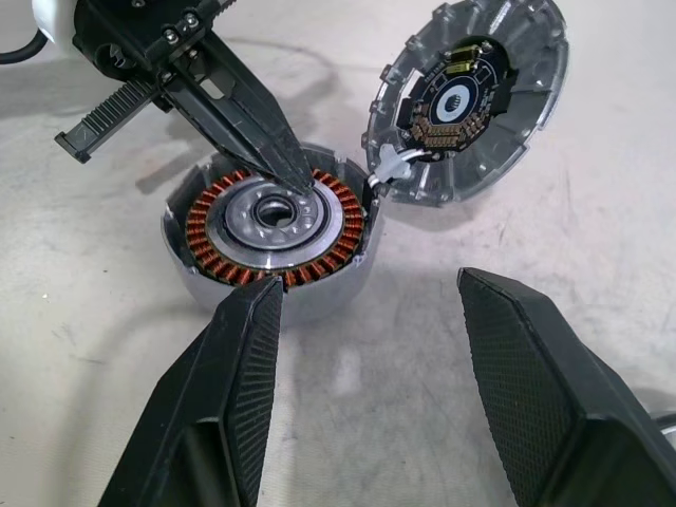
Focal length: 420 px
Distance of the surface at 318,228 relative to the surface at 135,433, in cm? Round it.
13 centimetres
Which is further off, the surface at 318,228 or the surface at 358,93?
the surface at 358,93
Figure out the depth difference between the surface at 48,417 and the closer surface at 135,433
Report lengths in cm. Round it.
10 centimetres
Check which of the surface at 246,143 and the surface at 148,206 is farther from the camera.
the surface at 148,206
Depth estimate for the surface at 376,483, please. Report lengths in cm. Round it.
14 centimetres
